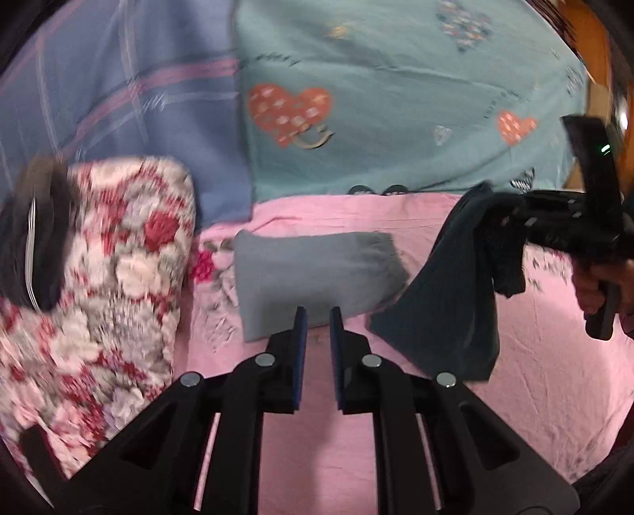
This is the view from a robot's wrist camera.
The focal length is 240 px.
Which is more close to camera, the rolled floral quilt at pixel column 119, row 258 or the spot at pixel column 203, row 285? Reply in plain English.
Going with the rolled floral quilt at pixel column 119, row 258.
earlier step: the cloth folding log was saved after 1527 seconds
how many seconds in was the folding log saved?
it was saved after 1527 seconds.
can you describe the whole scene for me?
a black two-fingered gripper points at a pink sheet with a folded grey cloth lying on it. on the right, a hand holds another black gripper device that's lifting a dark piece of fabric. a floral bundle with something dark on top sits on the left, and blue and teal fabrics, the teal one with hearts on it, are along the back.
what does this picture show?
it shows grippers working with folded cloth on a pink sheet, surrounded by floral, blue and teal bedding.
